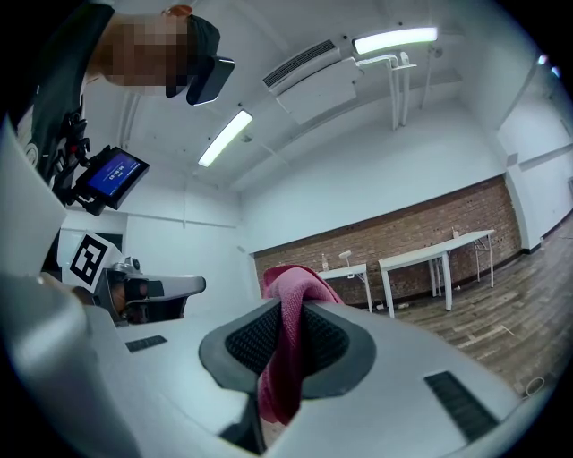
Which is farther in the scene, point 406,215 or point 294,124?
point 294,124

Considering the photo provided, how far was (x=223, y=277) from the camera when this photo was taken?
264.0 centimetres

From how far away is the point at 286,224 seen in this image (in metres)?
2.71

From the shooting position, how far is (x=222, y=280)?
260.2cm

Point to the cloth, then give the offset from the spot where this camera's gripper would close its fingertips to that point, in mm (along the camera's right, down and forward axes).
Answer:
(289, 340), offset (7, 29, -19)

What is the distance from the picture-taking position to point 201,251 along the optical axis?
7.917ft

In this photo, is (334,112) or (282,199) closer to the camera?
(334,112)

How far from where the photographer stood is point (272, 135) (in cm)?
219.0

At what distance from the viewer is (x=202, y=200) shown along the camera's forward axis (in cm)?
264.4

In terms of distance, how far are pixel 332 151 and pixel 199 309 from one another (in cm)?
388.9

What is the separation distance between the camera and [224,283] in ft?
8.59

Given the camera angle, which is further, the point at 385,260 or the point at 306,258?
the point at 306,258

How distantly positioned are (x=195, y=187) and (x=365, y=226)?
3486mm

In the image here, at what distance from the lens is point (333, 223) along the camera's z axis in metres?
2.22

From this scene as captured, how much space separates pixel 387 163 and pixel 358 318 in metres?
2.59

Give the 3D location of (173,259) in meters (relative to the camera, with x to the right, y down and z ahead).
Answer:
(-2.054, 0.468, 1.939)

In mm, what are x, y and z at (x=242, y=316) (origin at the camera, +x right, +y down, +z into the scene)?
(-29, 52, 74)

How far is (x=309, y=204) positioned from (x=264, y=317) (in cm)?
250.0
